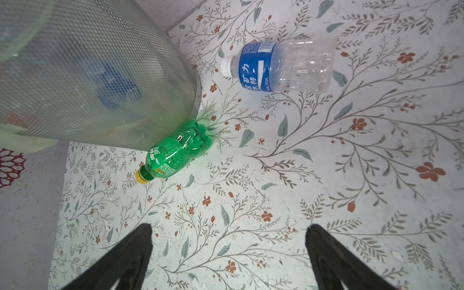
Whether the green bottle is to the gripper's right. Reply YES or NO. Answer: NO
Compute the distance along the gripper's forward axis from the finger tips to the green bottle. Answer: 16.8 cm
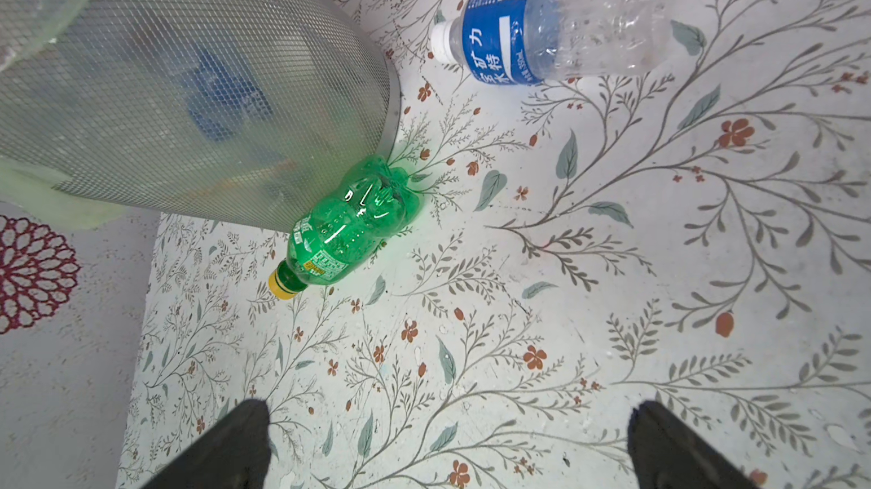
Whether the green bottle is to the gripper's right. Reply YES or NO. Answer: NO
Compute the distance along the gripper's forward axis from the finger tips to the green bottle. Answer: 19.5 cm
